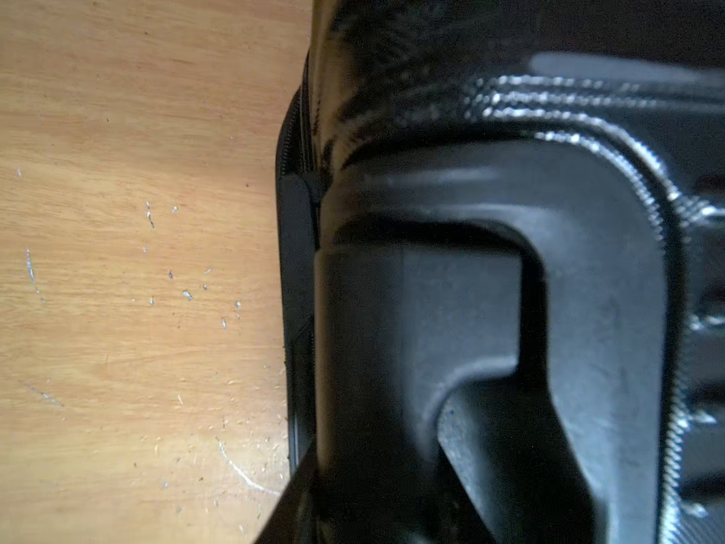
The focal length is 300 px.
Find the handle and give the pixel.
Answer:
[393,329]

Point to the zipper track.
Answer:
(287,134)

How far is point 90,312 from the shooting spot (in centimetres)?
21.8

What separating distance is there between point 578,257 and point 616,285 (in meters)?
0.01

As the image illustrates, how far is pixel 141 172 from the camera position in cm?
22.4

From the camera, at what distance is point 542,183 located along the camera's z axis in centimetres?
6.0

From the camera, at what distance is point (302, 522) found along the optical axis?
63mm

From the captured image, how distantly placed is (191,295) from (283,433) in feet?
0.41

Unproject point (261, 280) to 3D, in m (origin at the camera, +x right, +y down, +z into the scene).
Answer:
(-0.080, 0.006, 0.241)

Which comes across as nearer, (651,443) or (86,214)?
(651,443)

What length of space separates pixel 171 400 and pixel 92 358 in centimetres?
6.1

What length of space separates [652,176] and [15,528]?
0.38 meters

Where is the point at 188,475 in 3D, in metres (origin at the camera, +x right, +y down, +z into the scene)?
(-0.134, 0.146, 0.232)

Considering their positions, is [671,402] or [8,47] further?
[8,47]

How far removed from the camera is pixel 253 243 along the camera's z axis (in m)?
0.24

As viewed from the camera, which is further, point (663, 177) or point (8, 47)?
point (8, 47)

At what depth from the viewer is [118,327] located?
221 millimetres

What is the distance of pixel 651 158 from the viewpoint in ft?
0.20

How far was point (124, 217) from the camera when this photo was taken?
222 mm
